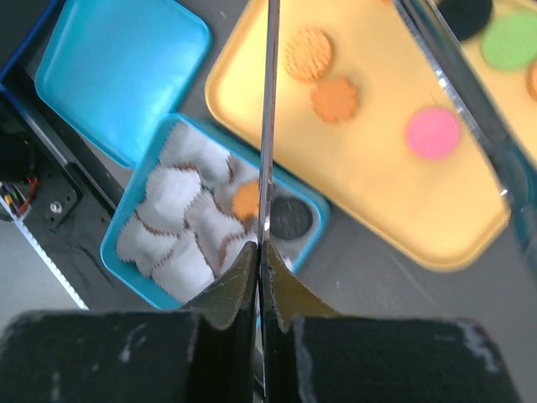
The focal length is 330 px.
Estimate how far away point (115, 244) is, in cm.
36.4
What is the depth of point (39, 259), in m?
0.44
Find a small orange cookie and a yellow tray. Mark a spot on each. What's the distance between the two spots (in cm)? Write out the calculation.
Small orange cookie: at (334, 98), depth ≈ 30.4 cm
Yellow tray: at (440, 210), depth ≈ 30.1 cm
Difference in the image plane ≈ 14.3 cm
Depth difference = 30.4 - 30.1 = 0.3 cm
Distance = √(difference in the image plane² + depth difference²) = √(14.3² + 0.3²) = 14.3 cm
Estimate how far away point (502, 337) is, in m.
0.30
